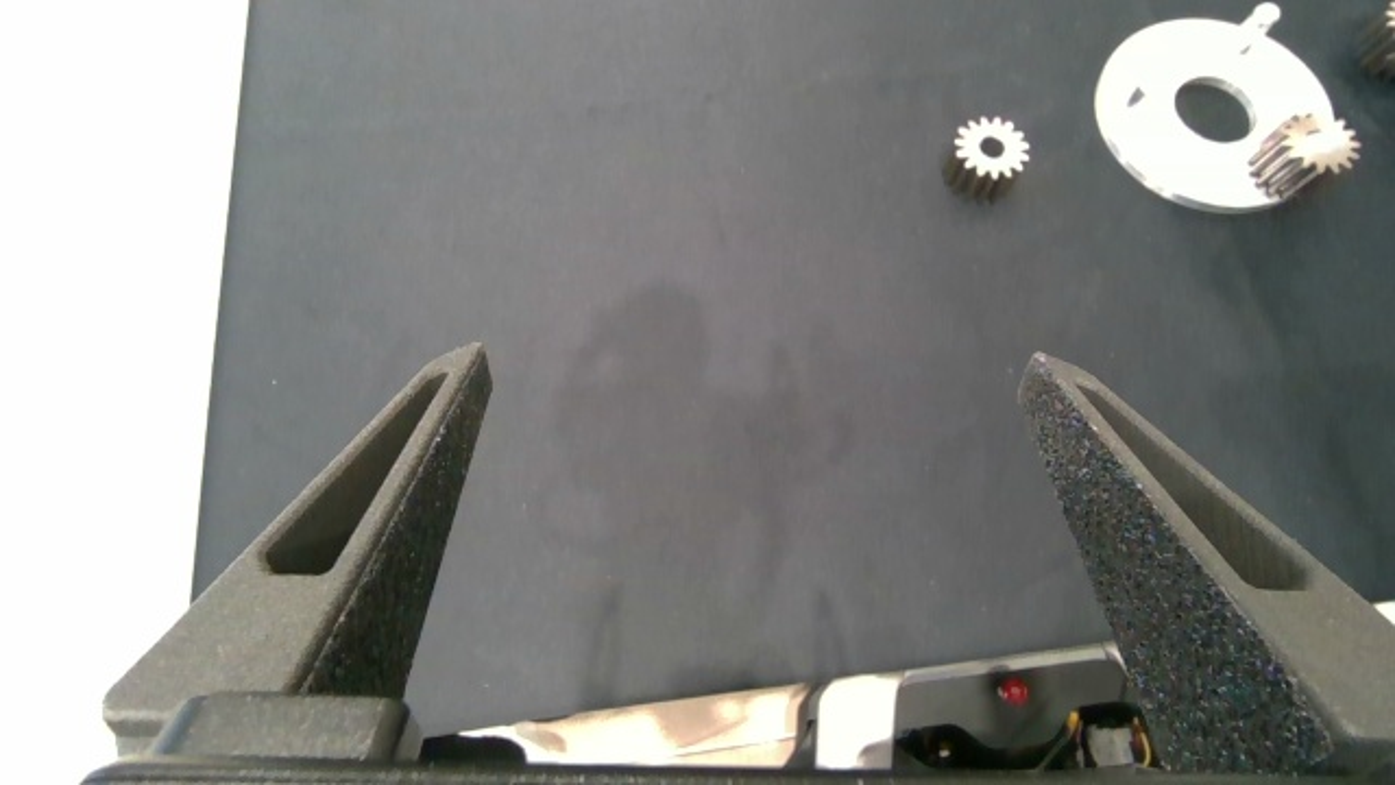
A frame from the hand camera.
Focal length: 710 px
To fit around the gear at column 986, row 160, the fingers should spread 40 mm.
